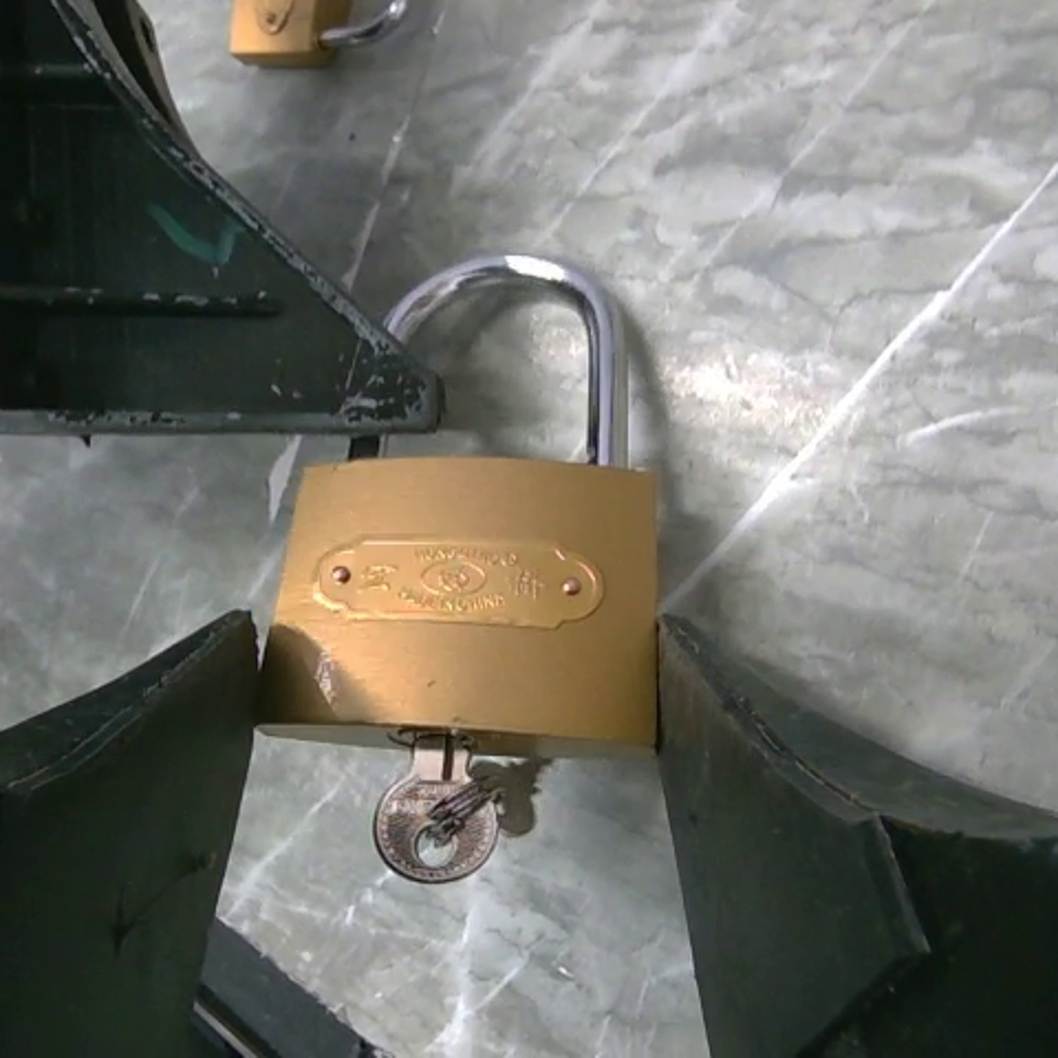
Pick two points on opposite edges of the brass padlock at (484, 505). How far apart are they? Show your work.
True size ≈ 6.3 cm
Edge pixels: (296, 505), (655, 505)
Apparent size = 655 − 296 = 359 px
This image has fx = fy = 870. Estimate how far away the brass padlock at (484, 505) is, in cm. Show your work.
Distance = focal length × true size / apparent size = 870 × 6.3 / 359 = 15.3 cm
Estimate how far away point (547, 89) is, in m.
0.201
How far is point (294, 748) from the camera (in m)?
0.220
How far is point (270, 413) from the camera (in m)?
0.165
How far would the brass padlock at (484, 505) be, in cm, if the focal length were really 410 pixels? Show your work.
Distance = focal length × true size / apparent size = 410 × 6.3 / 359 = 7.2 cm
